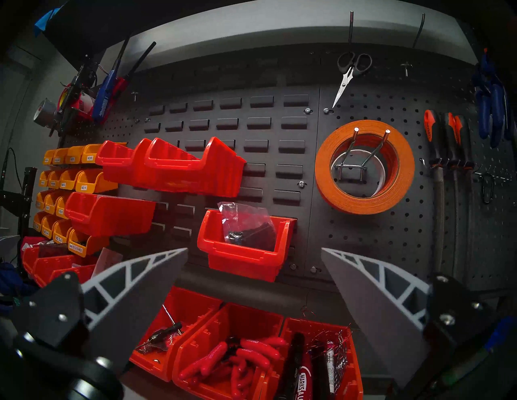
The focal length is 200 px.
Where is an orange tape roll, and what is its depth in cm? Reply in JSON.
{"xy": [397, 153], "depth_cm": 21.1}
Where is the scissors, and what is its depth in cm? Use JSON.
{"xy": [350, 70], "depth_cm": 31.6}
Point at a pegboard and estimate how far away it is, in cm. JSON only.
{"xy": [277, 82], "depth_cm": 40.9}
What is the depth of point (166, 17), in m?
0.52
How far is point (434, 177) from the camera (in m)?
0.29
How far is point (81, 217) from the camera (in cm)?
30.1
